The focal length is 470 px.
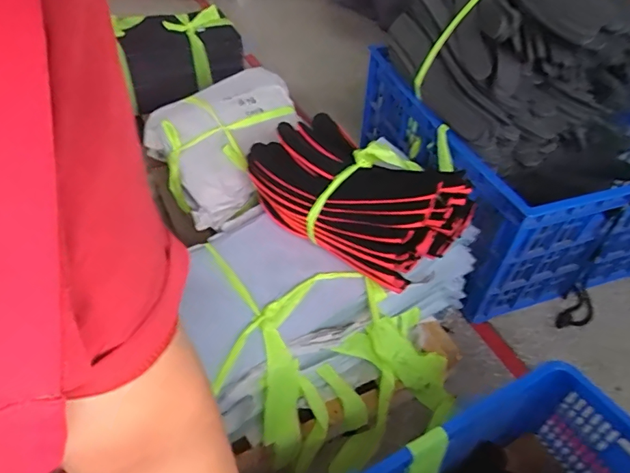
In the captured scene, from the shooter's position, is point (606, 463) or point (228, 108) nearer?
point (606, 463)

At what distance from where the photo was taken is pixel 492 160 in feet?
4.079

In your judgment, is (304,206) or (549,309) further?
(549,309)

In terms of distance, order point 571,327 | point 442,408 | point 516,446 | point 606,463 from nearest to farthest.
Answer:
1. point 606,463
2. point 516,446
3. point 442,408
4. point 571,327

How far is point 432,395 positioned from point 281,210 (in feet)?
1.801

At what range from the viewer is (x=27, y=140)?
12.6cm

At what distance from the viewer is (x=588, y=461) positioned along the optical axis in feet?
2.909

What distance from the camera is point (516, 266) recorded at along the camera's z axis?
115.0 cm

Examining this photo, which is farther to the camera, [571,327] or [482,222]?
[571,327]

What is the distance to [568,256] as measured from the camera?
1.208 meters

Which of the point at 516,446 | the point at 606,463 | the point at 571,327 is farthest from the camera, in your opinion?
the point at 571,327

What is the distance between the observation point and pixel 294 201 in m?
1.022

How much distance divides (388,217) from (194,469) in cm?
72.9

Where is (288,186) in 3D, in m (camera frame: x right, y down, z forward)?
(-0.057, -0.109, 1.027)

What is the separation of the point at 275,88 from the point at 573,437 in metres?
1.082

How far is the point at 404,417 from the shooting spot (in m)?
1.114

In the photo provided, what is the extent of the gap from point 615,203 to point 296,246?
2.391 ft

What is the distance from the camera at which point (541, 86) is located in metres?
1.120

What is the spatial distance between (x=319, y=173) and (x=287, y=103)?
13.47 inches

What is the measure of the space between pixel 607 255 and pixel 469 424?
27.86 inches

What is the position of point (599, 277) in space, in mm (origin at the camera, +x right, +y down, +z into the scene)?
(823, 118, 1371)

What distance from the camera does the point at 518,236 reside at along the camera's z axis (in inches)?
40.98

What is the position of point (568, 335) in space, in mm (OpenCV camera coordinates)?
(661, 259, 1236)
